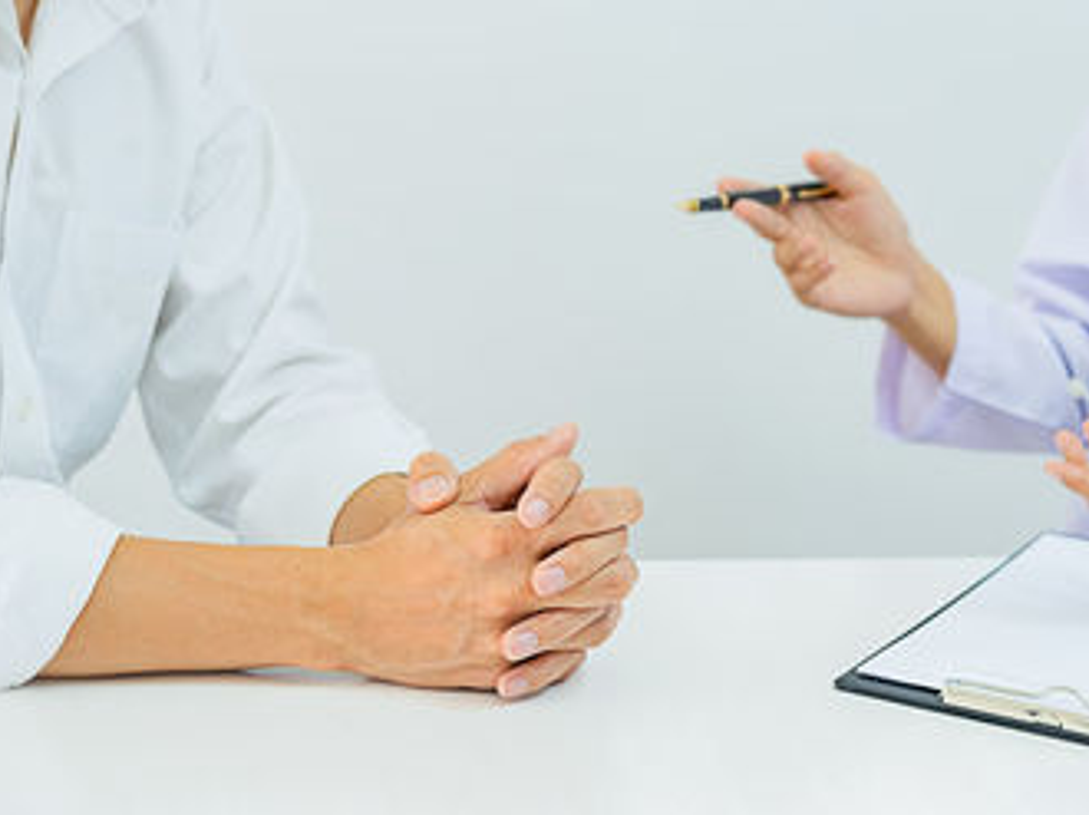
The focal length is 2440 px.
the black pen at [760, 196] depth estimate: 165.2 centimeters.
